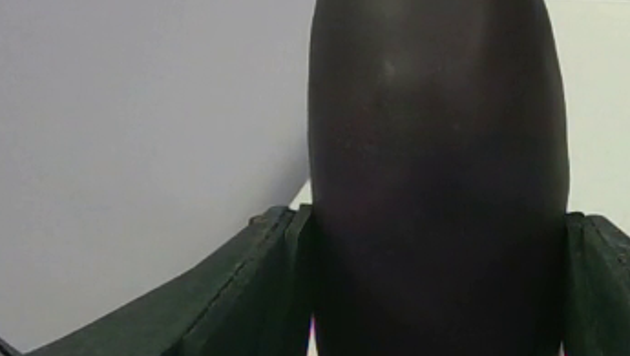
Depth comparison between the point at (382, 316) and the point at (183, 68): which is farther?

point at (183, 68)

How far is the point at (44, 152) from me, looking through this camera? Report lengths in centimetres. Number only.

61.3

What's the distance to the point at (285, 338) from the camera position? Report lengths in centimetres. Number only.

13.0

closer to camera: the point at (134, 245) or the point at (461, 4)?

point at (461, 4)

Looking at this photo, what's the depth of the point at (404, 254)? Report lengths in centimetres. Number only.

12.8

